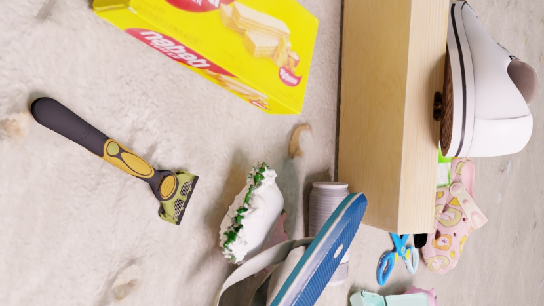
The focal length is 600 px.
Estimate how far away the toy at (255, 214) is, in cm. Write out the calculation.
Edges: (274, 170), (227, 259)
Physical size across the line of sight ≈ 9.2 cm
Apparent size = sqrt((274 - 227)^2 + (259 - 170)^2) = 101 px
Distance = focal length * physical size / apparent size = 600 * 9.2 / 101 = 54.7 cm
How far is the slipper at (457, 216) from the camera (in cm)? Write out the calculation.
Edges: (471, 160), (442, 273)
Physical size across the line of sight ≈ 17.7 cm
Apparent size = sqrt((471 - 442)^2 + (273 - 160)^2) = 117 px
Distance = focal length * physical size / apparent size = 600 * 17.7 / 117 = 90.8 cm
